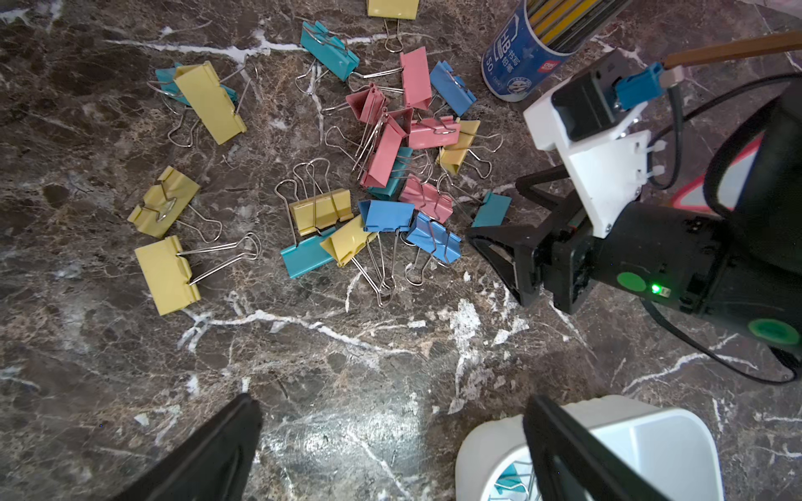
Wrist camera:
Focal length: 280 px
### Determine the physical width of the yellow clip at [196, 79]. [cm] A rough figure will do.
3 cm.

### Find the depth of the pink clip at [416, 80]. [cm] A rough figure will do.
28 cm.

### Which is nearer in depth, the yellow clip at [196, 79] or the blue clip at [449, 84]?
The yellow clip.

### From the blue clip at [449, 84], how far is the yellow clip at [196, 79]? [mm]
219 mm.

